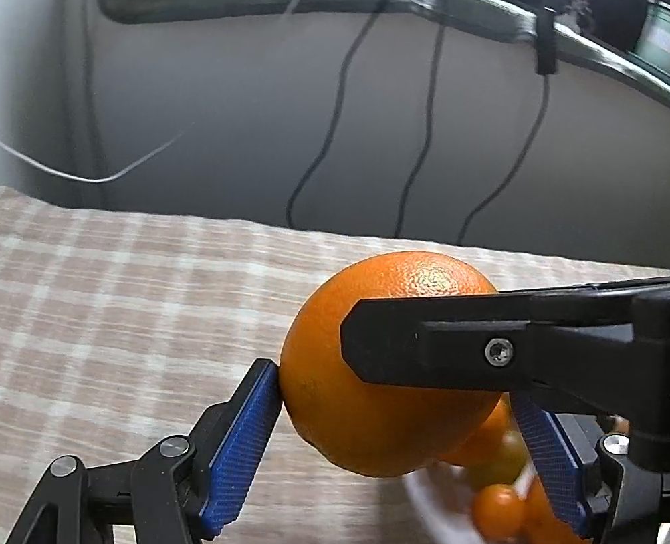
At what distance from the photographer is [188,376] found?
206mm

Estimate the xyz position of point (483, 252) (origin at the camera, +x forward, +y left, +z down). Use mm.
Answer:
(335, -126, -16)

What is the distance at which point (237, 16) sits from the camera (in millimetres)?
315

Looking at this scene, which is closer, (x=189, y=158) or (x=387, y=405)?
(x=387, y=405)

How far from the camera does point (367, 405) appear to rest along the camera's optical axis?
0.094 metres

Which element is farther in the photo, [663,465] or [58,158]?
[58,158]

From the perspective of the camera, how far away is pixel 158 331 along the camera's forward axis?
0.729 feet

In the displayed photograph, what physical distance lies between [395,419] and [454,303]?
36mm

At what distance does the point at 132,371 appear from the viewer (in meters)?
0.201

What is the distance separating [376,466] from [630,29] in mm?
1294

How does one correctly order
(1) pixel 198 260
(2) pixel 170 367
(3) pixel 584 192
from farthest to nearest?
(3) pixel 584 192
(1) pixel 198 260
(2) pixel 170 367

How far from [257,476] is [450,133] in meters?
0.362

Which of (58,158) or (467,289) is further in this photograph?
(58,158)

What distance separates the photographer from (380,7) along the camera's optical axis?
30.7cm

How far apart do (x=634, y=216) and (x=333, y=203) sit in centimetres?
43.2

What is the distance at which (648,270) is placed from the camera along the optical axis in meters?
0.370

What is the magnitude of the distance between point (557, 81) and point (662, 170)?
9.27 inches

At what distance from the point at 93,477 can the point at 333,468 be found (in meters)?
0.136

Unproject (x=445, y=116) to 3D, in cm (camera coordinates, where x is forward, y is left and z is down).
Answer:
(38.4, -10.9, -15.8)

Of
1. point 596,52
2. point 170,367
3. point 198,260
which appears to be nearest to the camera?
point 170,367

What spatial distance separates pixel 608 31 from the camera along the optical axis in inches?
33.10

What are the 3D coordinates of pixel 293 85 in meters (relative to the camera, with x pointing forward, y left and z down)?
(0.364, 0.044, -0.176)

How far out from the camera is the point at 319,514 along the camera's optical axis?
167mm
